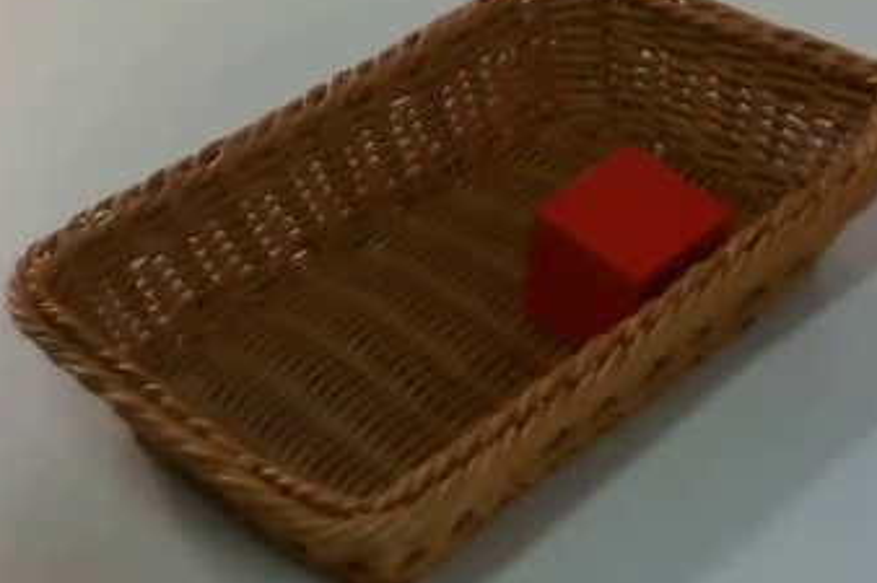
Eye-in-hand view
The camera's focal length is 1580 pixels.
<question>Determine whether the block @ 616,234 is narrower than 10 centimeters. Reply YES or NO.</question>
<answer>YES</answer>
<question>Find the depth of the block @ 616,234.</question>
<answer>51.5 centimeters or so.</answer>
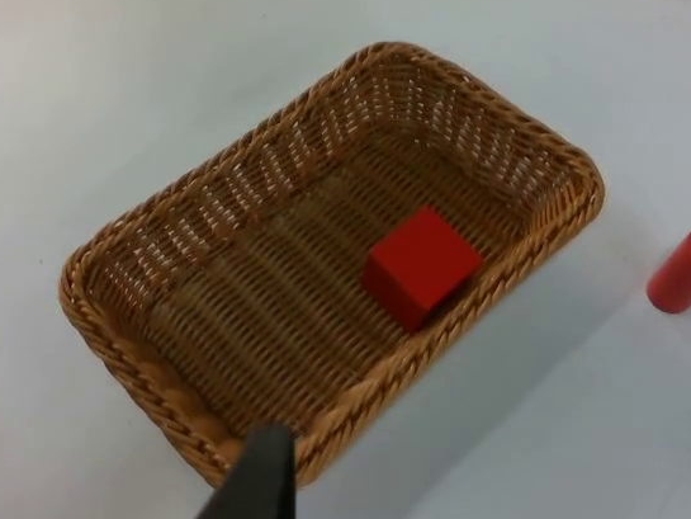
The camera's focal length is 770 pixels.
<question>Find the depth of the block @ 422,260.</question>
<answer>43.9 centimeters or so.</answer>
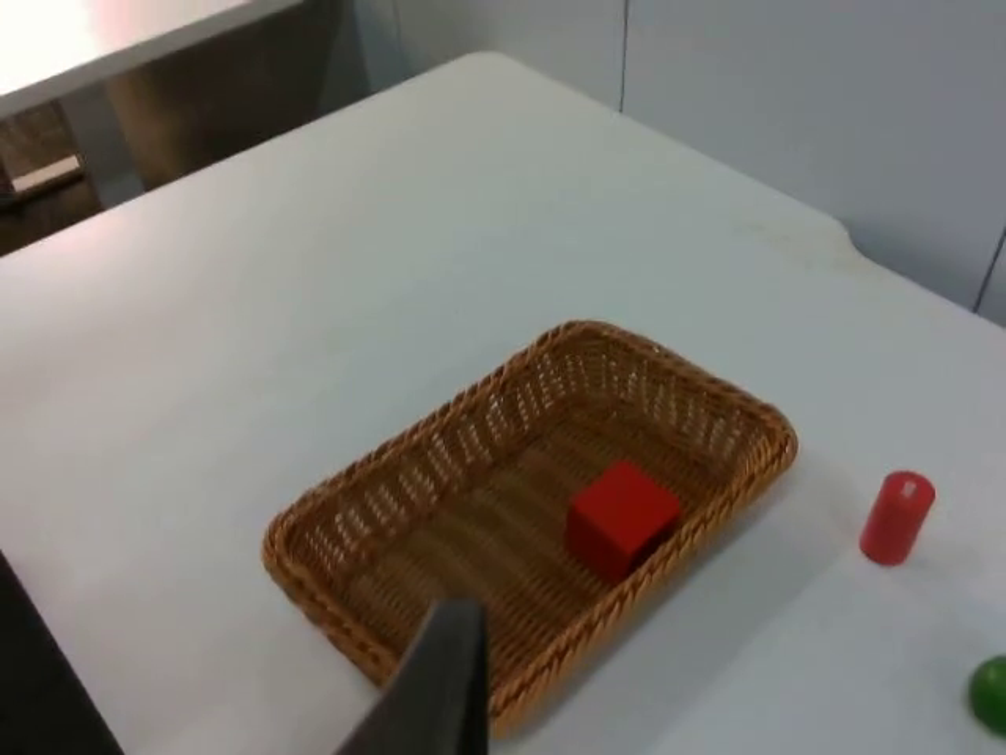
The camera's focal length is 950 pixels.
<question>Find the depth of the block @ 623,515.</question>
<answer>54.3 centimeters or so.</answer>
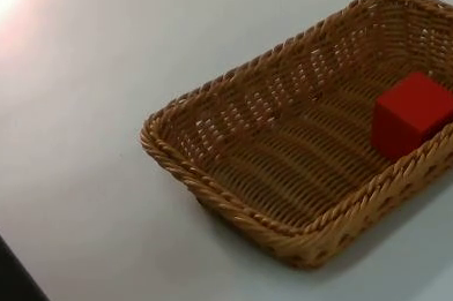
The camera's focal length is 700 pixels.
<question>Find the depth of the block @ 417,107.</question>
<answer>51.7 centimeters or so.</answer>
